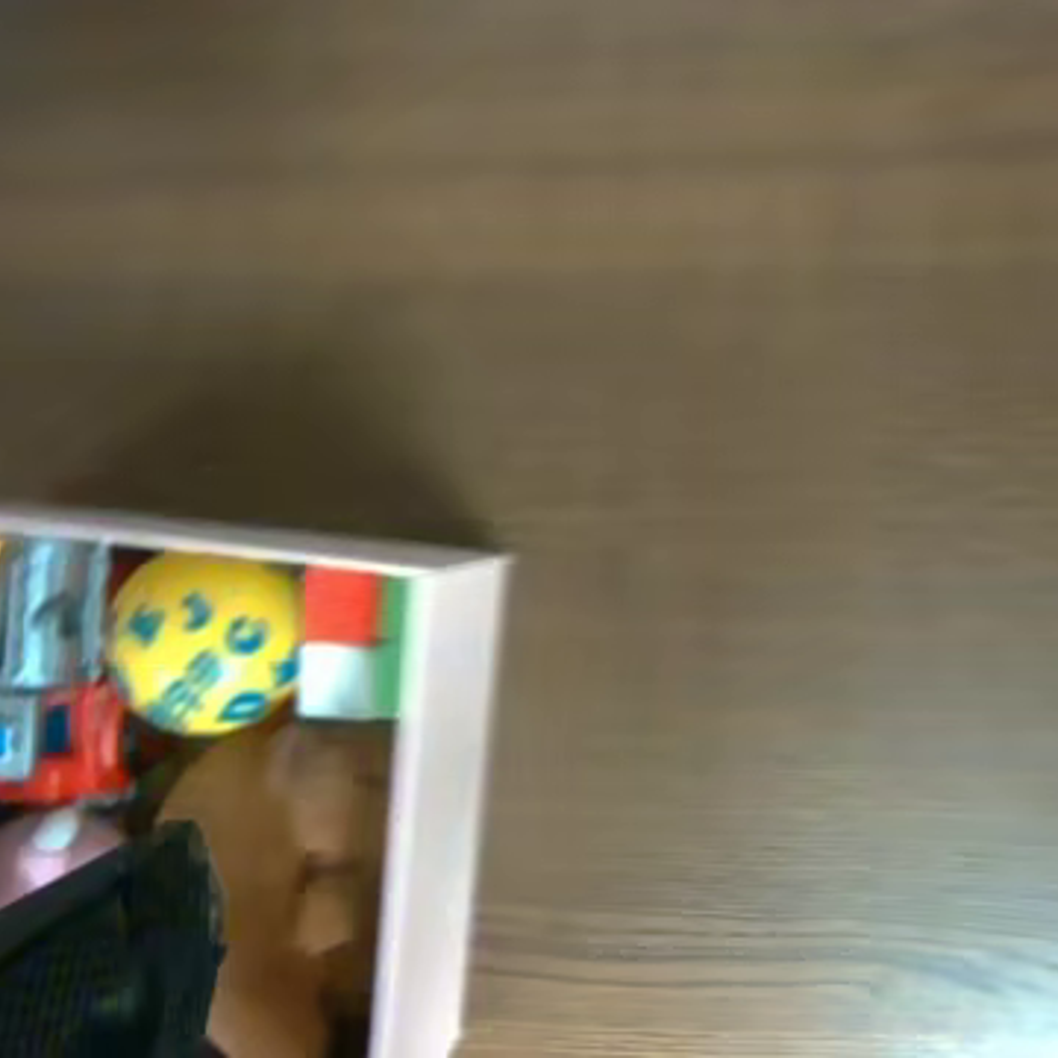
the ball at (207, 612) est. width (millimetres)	54
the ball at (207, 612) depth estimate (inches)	12
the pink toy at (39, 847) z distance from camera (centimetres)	32
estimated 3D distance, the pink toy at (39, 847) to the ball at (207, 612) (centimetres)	11
